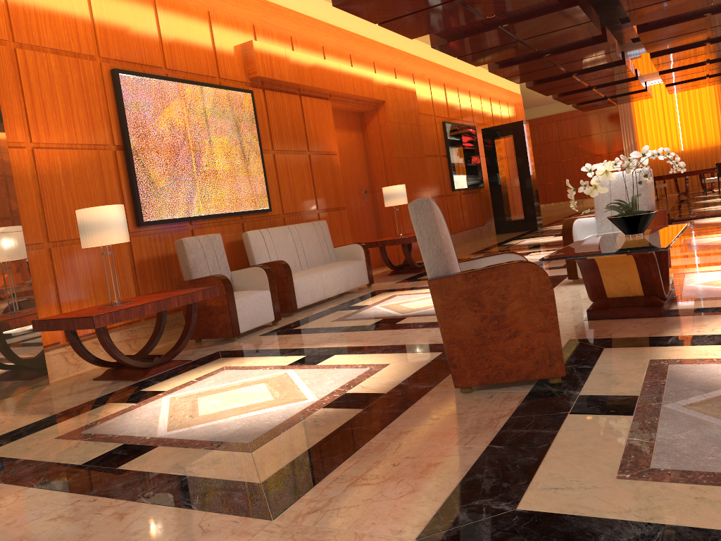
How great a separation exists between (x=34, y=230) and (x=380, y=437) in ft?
11.9

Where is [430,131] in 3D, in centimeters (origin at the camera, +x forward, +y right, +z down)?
(1228, 138, -225)

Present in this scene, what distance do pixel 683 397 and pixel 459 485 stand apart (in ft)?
3.62

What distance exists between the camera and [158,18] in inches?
248

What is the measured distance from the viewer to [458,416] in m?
2.70

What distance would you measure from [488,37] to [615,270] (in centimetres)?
627

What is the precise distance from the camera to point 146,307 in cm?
444

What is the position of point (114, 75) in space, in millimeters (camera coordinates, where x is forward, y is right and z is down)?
(5685, -2242, -1553)

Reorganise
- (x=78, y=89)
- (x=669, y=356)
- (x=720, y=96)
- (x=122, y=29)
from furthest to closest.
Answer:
(x=720, y=96), (x=122, y=29), (x=78, y=89), (x=669, y=356)

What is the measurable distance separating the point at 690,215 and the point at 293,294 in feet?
28.7

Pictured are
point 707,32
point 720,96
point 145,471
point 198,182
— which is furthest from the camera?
point 720,96

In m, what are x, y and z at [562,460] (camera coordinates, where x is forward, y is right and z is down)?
(2.12, 0.68, 0.73)

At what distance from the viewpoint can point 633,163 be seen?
14.8 feet

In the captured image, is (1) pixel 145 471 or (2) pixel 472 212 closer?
(1) pixel 145 471

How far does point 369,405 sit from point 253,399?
2.52 ft

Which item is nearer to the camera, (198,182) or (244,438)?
(244,438)

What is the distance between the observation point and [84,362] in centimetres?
520

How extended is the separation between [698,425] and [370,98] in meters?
8.27

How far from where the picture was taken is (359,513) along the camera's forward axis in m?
1.96

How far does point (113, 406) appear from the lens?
12.5 ft

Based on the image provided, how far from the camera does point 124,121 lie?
5.70m

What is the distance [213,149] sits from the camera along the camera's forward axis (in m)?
6.71

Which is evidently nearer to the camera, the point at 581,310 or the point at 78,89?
the point at 581,310
